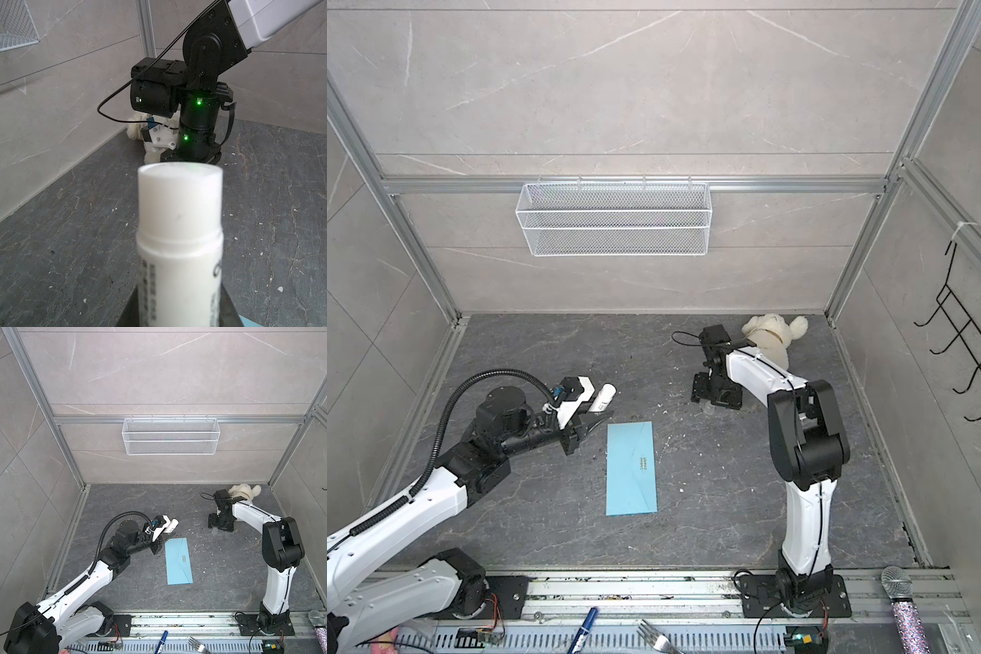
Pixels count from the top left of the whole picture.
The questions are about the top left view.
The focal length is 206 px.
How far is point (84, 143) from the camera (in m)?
0.626
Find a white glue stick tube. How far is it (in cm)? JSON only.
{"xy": [179, 254], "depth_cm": 4.9}
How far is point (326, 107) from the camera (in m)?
0.599
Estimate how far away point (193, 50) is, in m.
0.232
